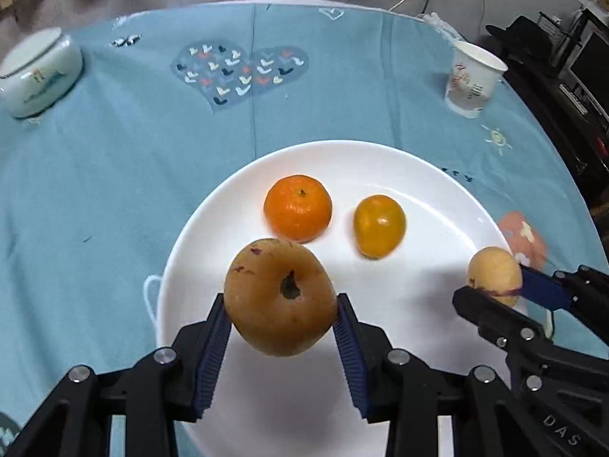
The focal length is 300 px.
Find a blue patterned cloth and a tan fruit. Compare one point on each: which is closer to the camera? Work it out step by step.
Blue patterned cloth: at (69, 204), depth: about 21.3 cm
Tan fruit: at (279, 292), depth: about 10.3 cm
Depths: 10.3 < 21.3
Answer: tan fruit
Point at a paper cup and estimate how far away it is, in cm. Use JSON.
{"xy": [474, 76], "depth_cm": 25.3}
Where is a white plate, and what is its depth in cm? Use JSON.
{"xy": [281, 429], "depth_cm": 14.7}
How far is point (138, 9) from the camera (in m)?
0.700
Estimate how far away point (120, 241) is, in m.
0.203
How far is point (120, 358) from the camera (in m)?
0.163
